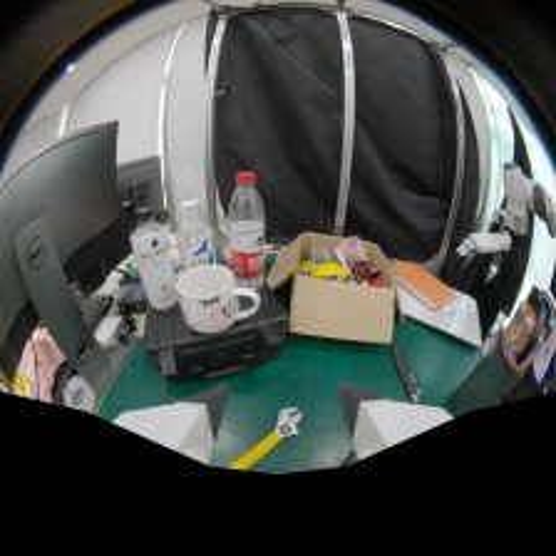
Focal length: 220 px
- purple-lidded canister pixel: Not visible
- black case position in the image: (217, 341)
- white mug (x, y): (214, 299)
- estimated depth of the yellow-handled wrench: 0.280 metres
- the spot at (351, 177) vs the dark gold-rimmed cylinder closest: No dark gold-rimmed cylinder in this image
